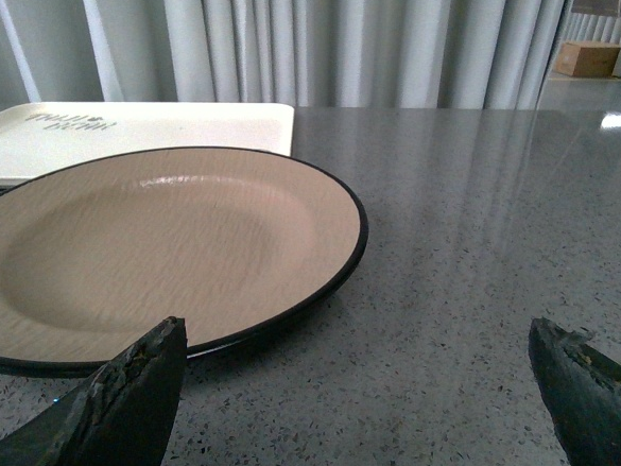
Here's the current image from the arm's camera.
Need to know how much deeper pixel (426, 184) is than pixel (57, 339). I need it in cm. A rough figure will do. Reply in plain English.
Depth difference is 23 centimeters.
Distance from camera to pixel (459, 301): does it exceed 10 centimeters? Return a boolean.
true
Is the camera more than 55 centimeters away from pixel (351, 235)? Return a boolean.
false
Compute the depth of pixel (339, 150) in camera coordinates. I need it in cm. A rough figure will do. Reply in plain English.
It's about 49 centimeters away.
